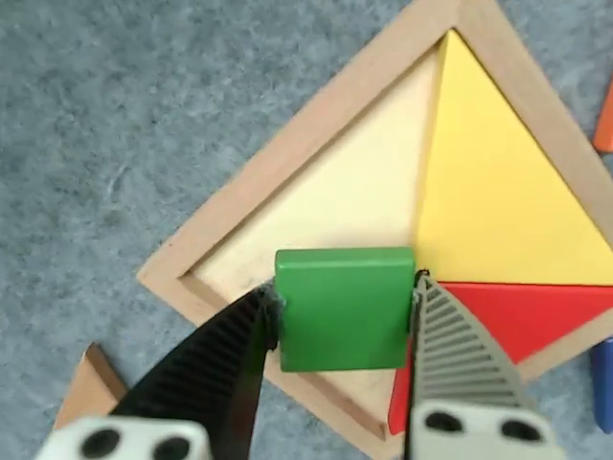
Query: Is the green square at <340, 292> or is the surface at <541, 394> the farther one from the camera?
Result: The surface at <541, 394>.
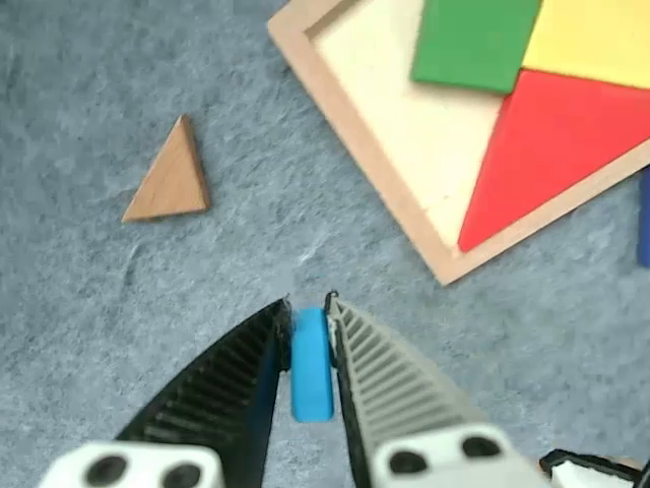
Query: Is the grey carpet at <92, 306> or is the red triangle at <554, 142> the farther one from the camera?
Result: The grey carpet.
